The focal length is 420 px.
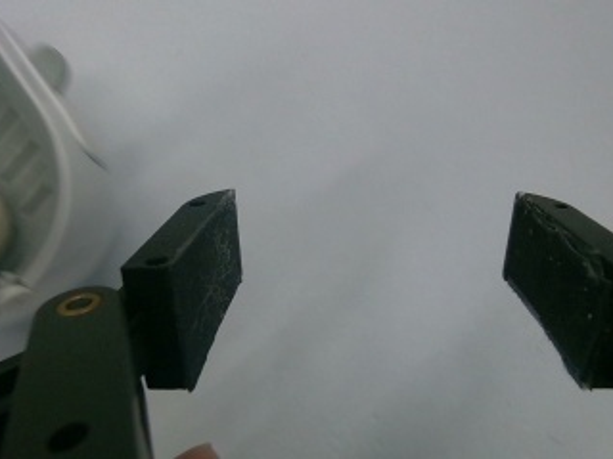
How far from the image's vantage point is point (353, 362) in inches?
6.82

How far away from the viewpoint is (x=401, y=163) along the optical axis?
20.5 centimetres

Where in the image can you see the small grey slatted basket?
[27,163]

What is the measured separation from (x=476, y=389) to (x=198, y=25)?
0.757 ft

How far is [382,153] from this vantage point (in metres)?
0.21

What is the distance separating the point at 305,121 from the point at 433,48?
8.8 cm

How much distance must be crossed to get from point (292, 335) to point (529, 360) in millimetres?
104

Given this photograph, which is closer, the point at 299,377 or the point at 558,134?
the point at 299,377

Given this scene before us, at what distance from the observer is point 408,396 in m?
0.17

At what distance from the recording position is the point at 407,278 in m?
0.18

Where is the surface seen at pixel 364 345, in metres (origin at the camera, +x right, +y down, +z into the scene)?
(0.025, 0.049, 0.176)

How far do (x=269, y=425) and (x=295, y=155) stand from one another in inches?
4.77

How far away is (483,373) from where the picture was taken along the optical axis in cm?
17.1

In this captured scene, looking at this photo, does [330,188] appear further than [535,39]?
No

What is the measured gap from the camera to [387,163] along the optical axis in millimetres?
205

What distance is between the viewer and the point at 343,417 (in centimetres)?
16.6

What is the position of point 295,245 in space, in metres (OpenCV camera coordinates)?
(-0.004, 0.007, 0.191)

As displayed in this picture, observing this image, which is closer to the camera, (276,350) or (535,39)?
(276,350)
